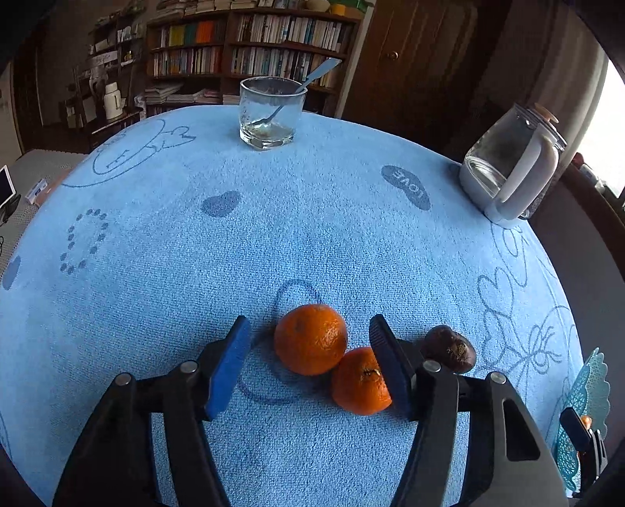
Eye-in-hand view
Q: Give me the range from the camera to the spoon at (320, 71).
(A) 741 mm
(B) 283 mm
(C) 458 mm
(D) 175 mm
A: D
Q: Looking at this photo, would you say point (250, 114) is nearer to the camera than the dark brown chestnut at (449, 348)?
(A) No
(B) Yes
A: A
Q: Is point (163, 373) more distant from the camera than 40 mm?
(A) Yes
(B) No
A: A
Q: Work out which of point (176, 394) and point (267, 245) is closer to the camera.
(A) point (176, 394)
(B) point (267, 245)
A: A
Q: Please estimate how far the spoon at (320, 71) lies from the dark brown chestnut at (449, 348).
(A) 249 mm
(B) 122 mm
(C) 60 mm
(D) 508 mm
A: A
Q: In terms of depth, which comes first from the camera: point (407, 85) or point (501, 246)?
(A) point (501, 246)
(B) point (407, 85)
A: A
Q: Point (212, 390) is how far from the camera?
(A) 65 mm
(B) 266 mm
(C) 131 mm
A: A
